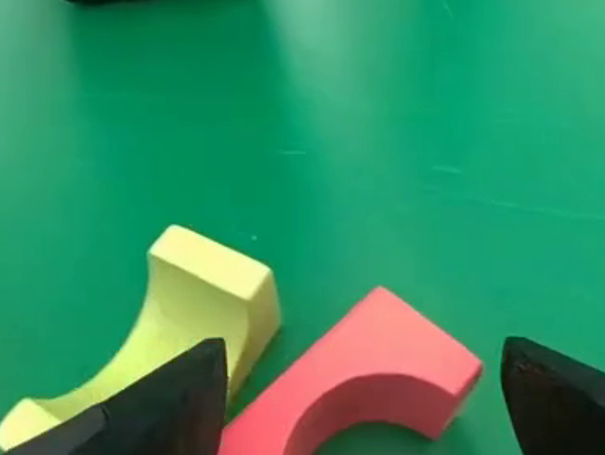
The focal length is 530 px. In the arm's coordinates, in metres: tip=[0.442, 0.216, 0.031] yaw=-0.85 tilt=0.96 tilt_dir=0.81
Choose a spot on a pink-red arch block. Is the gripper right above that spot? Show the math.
Pink-red arch block: at (334, 413)
Going straight down, the gripper lands at: (362, 355)
Error right in the image ≈ -0.007 m
Error up in the image ≈ -0.009 m
Image right, in the arm's axes = (cos(yaw), sin(yaw)) = (cos(-0.85), sin(-0.85)) = (0.660, -0.751)
Image up, in the arm's axes = (-sin(yaw), cos(yaw)) = (0.751, 0.660)
Move = error right × image right + error up × image up = -0.007 × (0.660, -0.751) + (-0.009) × (0.751, 0.660) = (-0.011, -0.001) m
Goal = tip + move = (0.442, 0.216) + (-0.011, -0.001) = (0.431, 0.215) m
Length of the move = √((-0.011)² + (-0.001)²) = 0.011 m
Lined up (within 0.02 m)? 0.011 < 0.02, so yes
